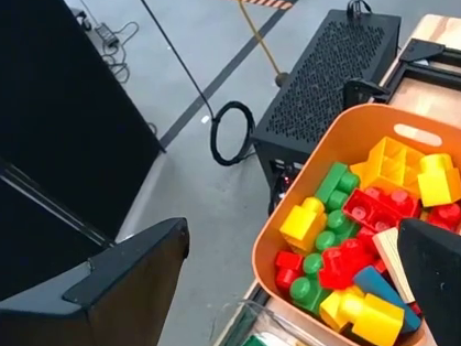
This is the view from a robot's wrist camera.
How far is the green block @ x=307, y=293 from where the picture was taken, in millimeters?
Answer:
390
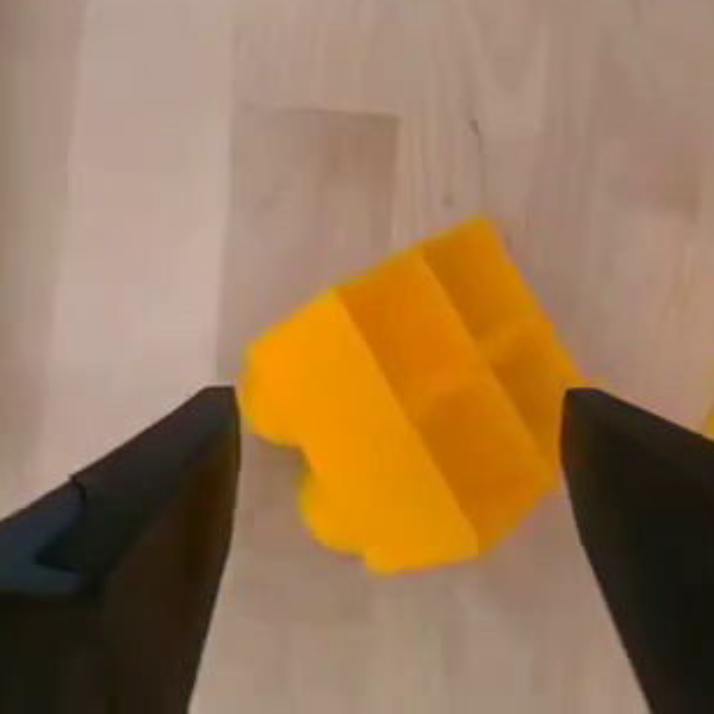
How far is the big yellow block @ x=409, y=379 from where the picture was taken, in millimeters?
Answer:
157
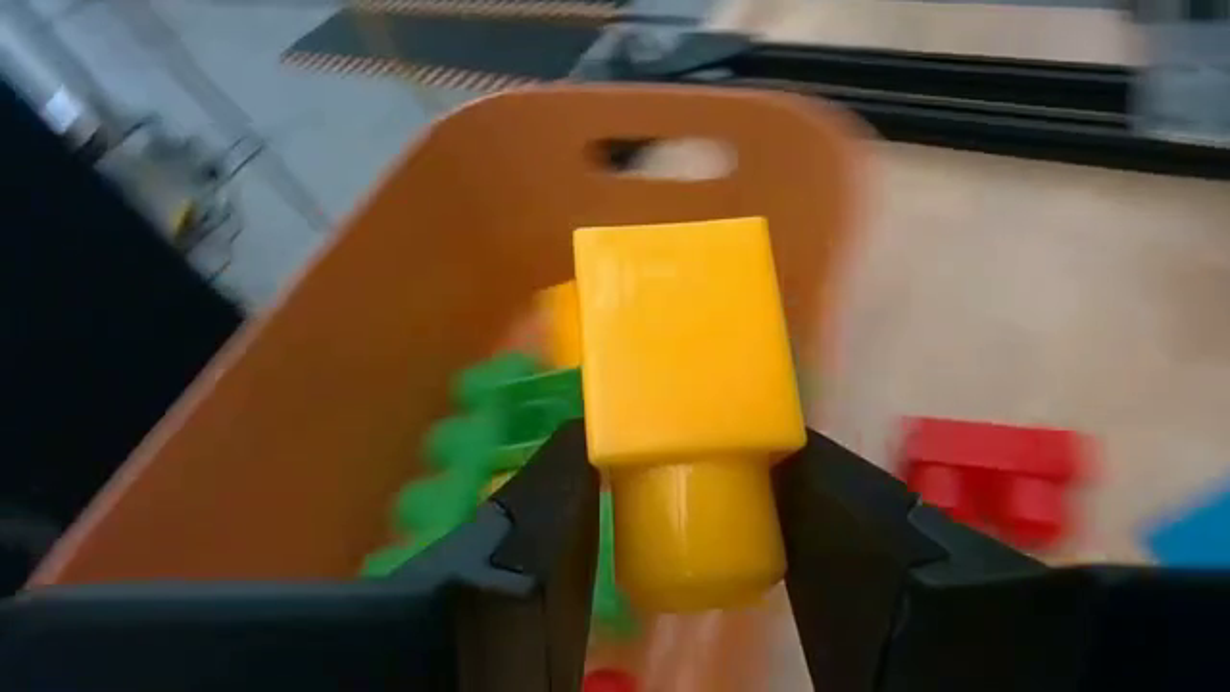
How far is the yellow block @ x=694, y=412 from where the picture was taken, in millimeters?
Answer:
89
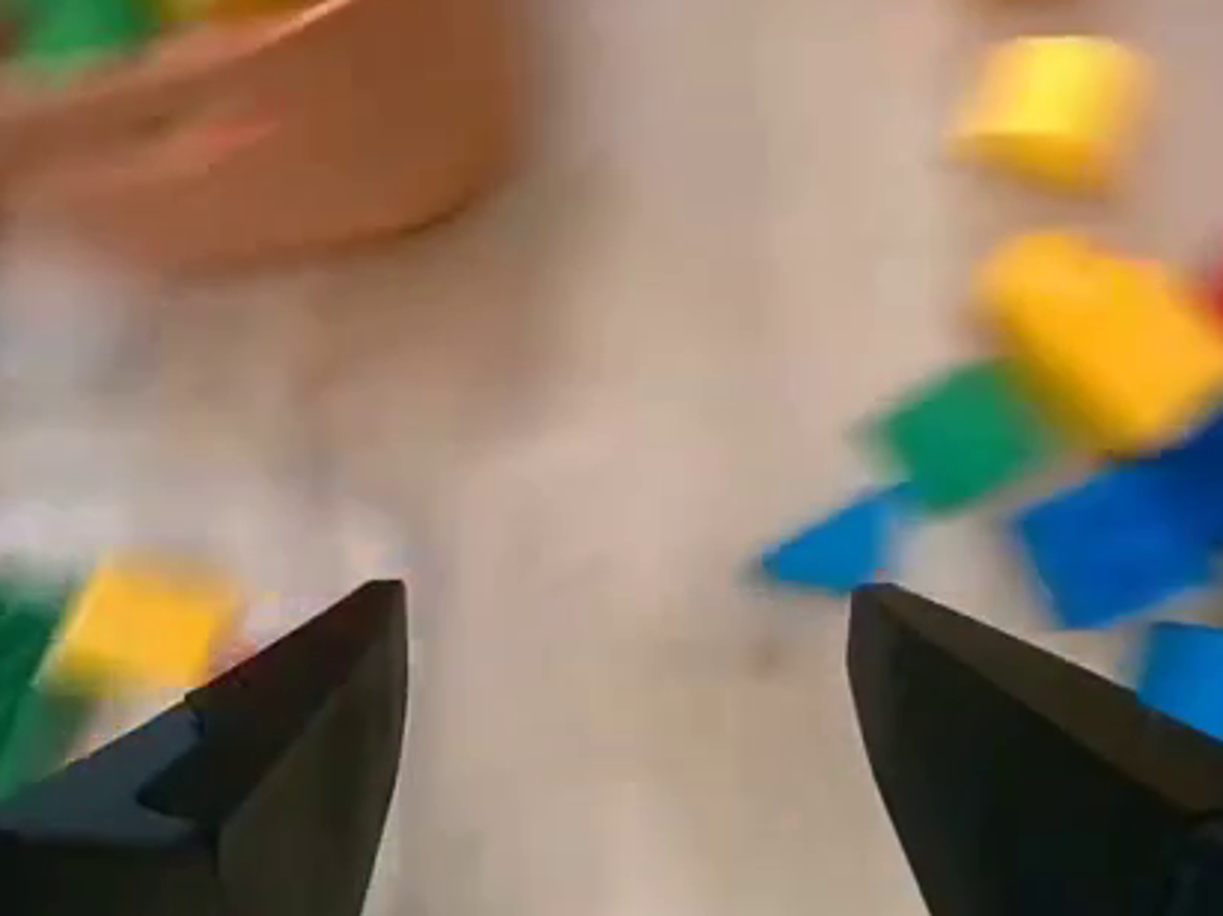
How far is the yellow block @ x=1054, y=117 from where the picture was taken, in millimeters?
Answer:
245
